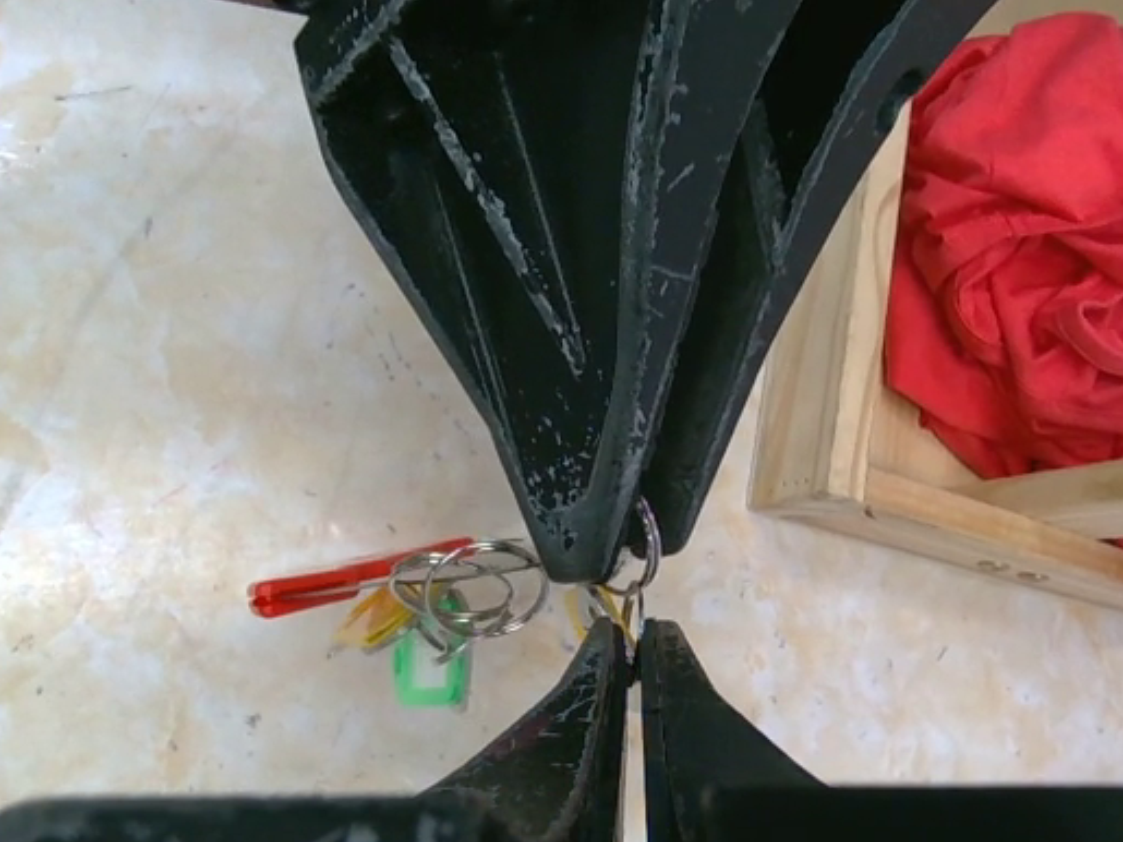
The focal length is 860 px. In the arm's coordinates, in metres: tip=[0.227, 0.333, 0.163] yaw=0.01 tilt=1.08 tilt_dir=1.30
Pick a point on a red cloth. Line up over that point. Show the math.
Red cloth: at (1104, 271)
Where the gripper would land: (433, 636)
Error right in the image: about 0.233 m
Error up in the image: about 0.143 m
Image right, in the arm's axes = (cos(yaw), sin(yaw)) = (cos(0.01), sin(0.01)) = (1.000, 0.010)
Image up, in the arm's axes = (-sin(yaw), cos(yaw)) = (-0.010, 1.000)
Move = error right * image right + error up * image up = 0.233 * (1.000, 0.010) + 0.143 * (-0.010, 1.000) = (0.232, 0.145) m
Goal = tip + move = (0.227, 0.333) + (0.232, 0.145) = (0.459, 0.478) m
Length of the move = sqrt(0.232^2 + 0.145^2) = 0.274 m
Lined up before the move (within 0.02 m)? 0.274 >= 0.02, so no
